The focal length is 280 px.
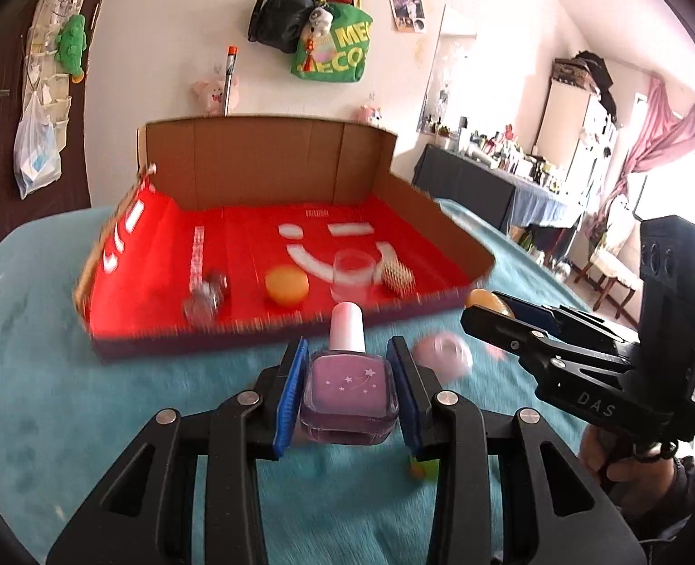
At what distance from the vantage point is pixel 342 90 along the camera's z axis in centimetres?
111.1

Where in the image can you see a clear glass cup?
(354, 274)

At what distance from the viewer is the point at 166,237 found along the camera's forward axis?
10.54 inches

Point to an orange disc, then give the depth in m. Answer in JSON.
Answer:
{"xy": [286, 285], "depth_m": 0.235}

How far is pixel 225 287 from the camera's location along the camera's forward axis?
0.732 feet

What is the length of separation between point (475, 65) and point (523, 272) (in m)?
1.673

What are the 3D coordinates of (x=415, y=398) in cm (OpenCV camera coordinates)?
(2.1, 3.5, 7.8)

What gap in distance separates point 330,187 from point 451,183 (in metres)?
1.152

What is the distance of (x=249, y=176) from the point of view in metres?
0.356

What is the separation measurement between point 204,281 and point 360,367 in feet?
0.553

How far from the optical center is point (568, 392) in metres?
0.091

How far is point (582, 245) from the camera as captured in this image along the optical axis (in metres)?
2.010

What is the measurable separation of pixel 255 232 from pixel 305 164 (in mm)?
130

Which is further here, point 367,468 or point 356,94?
point 356,94

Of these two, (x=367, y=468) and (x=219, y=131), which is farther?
(x=219, y=131)

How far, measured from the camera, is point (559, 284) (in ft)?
1.214

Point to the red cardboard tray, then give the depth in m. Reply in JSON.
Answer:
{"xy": [258, 338], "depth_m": 0.183}

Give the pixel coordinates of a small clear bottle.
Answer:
[206, 297]

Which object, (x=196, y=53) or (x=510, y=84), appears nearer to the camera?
(x=196, y=53)

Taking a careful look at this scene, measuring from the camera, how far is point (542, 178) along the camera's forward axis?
4.822ft

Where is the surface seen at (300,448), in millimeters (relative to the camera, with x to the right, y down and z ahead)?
(-28, 102, 148)

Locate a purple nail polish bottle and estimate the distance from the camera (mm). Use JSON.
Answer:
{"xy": [348, 392], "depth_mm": 94}
